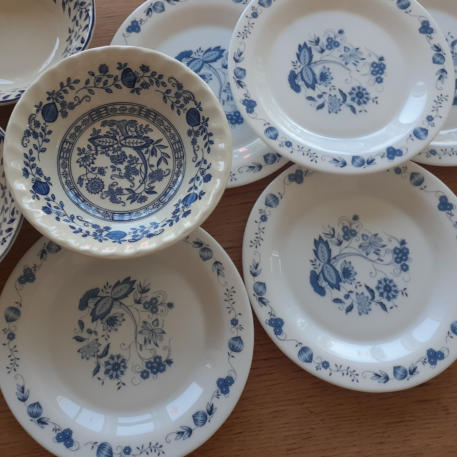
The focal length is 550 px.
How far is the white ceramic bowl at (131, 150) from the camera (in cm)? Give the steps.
Edges: (3, 150), (232, 150)
True span ≈ 17.7 cm
Span in the image = 232 - 3 = 229 px
Distance from the camera = focal length * true span / span in the image = 550 * 17.7 / 229 = 42.5 cm
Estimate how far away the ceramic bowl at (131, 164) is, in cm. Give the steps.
Edges: (3, 152), (232, 152)
True span ≈ 17.7 cm
Span in the image = 232 - 3 = 229 px
Distance from the camera = focal length * true span / span in the image = 550 * 17.7 / 229 = 42.5 cm
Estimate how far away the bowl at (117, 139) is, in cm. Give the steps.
Edges: (3, 151), (232, 151)
True span ≈ 17.7 cm
Span in the image = 232 - 3 = 229 px
Distance from the camera = focal length * true span / span in the image = 550 * 17.7 / 229 = 42.5 cm
